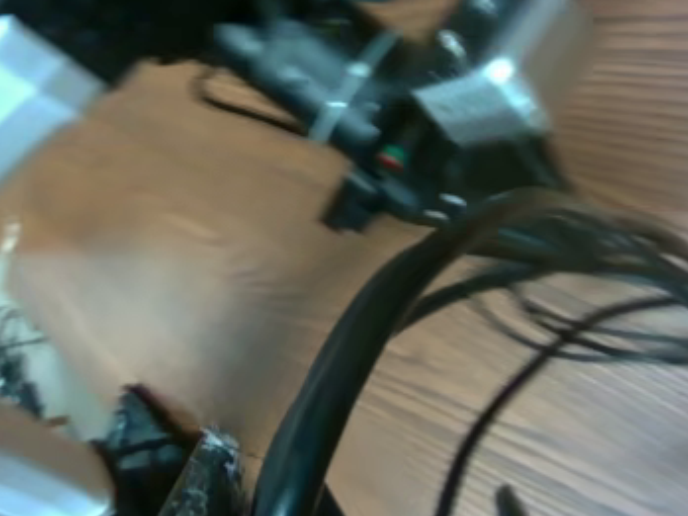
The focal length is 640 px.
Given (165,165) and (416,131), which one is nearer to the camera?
(416,131)

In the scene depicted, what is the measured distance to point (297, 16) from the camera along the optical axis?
0.823 ft

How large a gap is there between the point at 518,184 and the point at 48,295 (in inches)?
31.08

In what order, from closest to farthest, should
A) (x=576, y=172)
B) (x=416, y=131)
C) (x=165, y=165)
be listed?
(x=416, y=131) → (x=576, y=172) → (x=165, y=165)

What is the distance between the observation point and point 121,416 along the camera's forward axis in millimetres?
689

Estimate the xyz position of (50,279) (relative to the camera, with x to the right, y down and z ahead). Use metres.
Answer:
(-0.418, 0.031, 0.875)

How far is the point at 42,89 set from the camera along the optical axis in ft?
0.696

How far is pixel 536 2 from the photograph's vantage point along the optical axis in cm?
19.2

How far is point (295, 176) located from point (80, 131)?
16.81 inches

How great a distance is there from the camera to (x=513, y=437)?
452mm

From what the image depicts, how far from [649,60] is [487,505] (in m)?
0.310

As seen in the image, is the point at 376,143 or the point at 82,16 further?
the point at 376,143

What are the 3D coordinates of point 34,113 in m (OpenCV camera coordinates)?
(-0.111, -0.052, 0.217)

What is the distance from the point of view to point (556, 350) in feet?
1.439

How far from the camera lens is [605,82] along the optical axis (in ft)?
1.414

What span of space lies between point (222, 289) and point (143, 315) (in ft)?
0.459

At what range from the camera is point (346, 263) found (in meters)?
0.549

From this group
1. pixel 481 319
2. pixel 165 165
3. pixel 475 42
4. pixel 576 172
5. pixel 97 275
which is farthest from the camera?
pixel 97 275

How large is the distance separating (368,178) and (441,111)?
0.040 metres

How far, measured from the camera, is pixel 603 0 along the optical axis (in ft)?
1.430

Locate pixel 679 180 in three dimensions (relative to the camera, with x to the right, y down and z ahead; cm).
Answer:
(19.7, -4.6, 40.2)

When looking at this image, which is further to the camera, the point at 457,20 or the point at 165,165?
the point at 165,165

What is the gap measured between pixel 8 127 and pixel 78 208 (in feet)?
2.200
